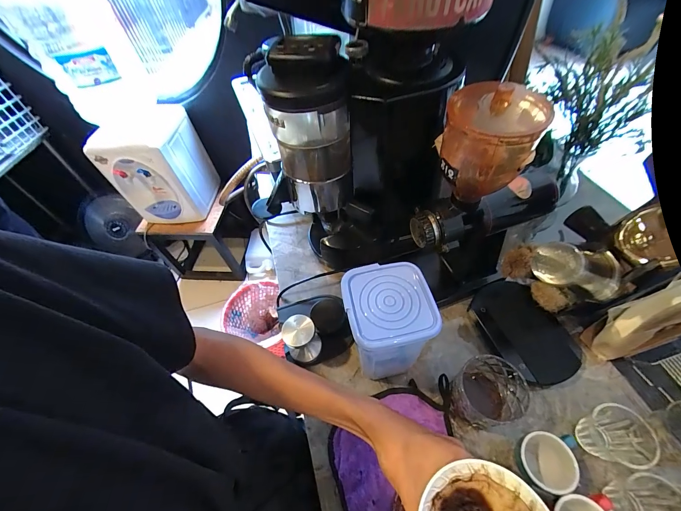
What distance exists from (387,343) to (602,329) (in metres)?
0.398

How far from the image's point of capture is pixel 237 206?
168.1 centimetres

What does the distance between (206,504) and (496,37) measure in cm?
77.6

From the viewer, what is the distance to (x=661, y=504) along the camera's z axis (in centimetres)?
34.9

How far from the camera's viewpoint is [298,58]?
329mm

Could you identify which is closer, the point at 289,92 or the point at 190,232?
the point at 289,92

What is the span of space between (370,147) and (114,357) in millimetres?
408

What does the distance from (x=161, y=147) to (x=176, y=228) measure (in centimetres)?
44.0

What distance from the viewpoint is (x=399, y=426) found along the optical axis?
0.990 feet

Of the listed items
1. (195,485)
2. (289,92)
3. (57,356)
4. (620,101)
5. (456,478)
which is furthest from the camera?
(620,101)

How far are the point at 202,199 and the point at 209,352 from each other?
119.3 cm

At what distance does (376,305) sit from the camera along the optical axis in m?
0.359

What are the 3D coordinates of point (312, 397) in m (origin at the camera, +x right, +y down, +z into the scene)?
(-0.032, 0.162, 0.331)

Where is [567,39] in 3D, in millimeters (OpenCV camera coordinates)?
(426, -405, 542)

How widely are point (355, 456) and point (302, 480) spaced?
8.2 centimetres

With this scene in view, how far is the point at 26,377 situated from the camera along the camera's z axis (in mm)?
178

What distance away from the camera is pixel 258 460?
0.343 meters

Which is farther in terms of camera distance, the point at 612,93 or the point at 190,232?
the point at 190,232

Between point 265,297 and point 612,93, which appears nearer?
point 612,93

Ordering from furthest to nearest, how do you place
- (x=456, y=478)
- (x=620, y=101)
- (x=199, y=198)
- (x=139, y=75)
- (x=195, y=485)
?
(x=199, y=198), (x=139, y=75), (x=620, y=101), (x=456, y=478), (x=195, y=485)

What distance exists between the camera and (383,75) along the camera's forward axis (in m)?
0.370

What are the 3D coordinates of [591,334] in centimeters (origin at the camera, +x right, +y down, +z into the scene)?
(41.5, 13.1, 47.9)

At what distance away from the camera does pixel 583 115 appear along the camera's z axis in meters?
0.540
